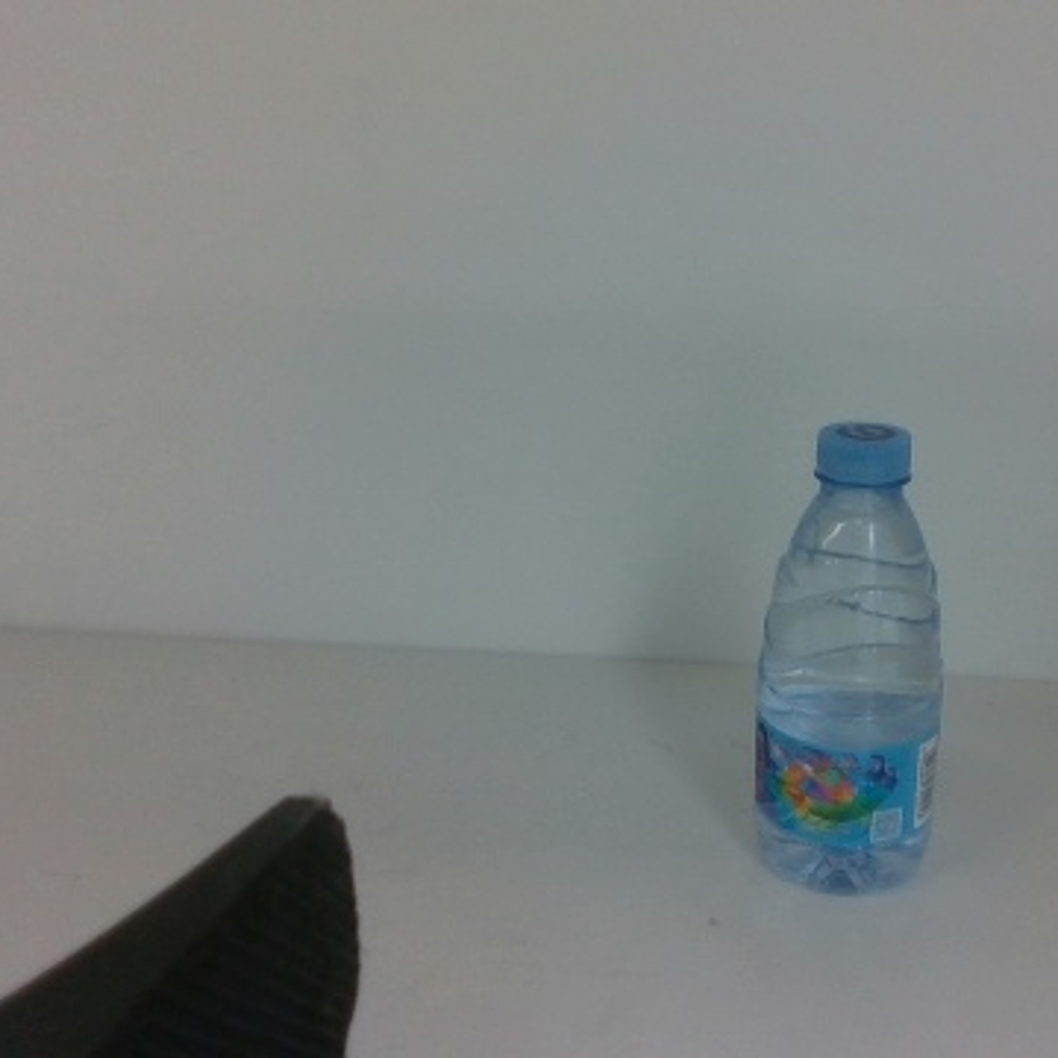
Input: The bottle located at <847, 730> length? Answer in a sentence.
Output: That's around 16.9cm.
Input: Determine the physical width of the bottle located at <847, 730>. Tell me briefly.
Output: Around 6.2cm, I'd say.
